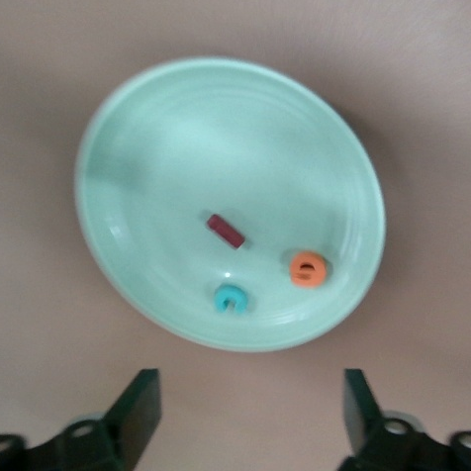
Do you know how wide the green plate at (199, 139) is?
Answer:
20.3 centimetres
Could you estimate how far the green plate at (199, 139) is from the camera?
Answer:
24.7 centimetres
